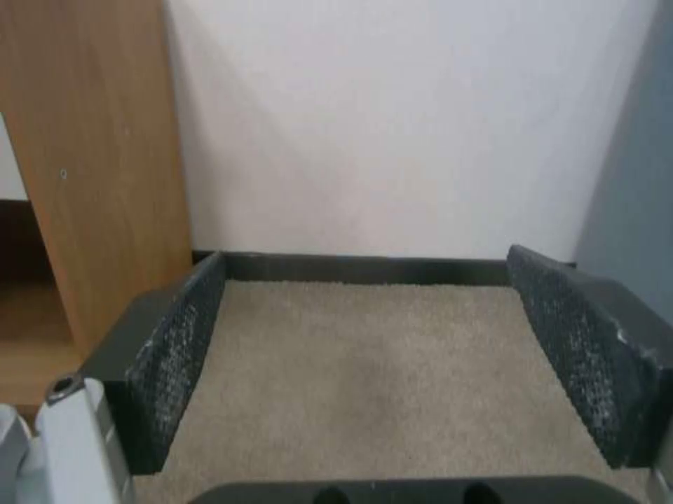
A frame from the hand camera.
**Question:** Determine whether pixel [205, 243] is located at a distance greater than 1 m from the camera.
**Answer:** no

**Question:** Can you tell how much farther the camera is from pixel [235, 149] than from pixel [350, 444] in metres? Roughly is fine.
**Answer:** roughly 0.15 m

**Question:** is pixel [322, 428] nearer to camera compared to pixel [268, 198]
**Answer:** yes

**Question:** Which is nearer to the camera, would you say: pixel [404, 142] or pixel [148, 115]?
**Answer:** pixel [148, 115]

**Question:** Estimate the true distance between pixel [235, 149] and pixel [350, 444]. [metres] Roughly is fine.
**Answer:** roughly 0.45 m

